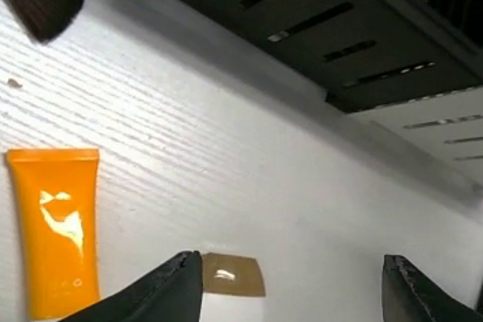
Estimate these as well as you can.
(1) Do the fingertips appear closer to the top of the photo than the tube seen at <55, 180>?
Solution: no
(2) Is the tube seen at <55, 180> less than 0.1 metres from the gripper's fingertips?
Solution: no
